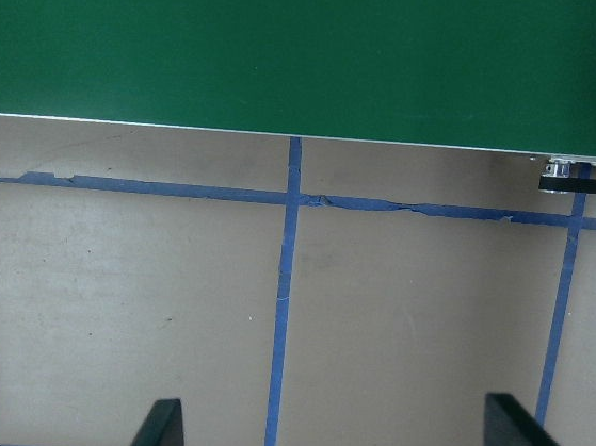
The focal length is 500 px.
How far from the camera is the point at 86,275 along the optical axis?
16.12 inches

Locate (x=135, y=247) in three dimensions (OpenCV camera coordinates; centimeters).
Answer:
(-13.4, 2.0, 40.7)

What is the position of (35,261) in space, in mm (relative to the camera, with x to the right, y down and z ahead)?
(-216, 32, 406)

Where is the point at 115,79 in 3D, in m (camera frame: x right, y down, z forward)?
(-0.117, -0.093, 0.318)

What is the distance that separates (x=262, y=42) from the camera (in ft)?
1.05

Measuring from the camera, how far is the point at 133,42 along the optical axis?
0.32m

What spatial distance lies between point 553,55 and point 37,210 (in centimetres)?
39.8

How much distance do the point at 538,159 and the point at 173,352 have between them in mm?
346

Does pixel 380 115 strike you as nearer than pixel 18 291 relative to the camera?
Yes

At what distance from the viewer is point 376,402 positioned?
43.8 centimetres

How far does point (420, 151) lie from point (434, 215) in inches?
2.14

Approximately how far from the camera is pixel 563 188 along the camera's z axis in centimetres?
36.5

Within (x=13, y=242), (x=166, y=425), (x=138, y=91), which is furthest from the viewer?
(x=13, y=242)

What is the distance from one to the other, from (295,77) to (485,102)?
126 millimetres

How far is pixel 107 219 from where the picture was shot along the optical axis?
40.3cm

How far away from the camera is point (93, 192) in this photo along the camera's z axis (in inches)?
15.70

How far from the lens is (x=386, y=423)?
1.449 ft

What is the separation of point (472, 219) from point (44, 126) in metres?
0.35

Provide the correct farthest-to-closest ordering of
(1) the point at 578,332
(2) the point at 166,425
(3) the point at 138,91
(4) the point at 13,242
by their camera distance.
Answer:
(1) the point at 578,332
(4) the point at 13,242
(3) the point at 138,91
(2) the point at 166,425

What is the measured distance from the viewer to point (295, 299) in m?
0.42

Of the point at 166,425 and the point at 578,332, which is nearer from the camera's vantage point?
the point at 166,425

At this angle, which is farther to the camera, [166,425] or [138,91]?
[138,91]

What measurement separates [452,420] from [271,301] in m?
0.20
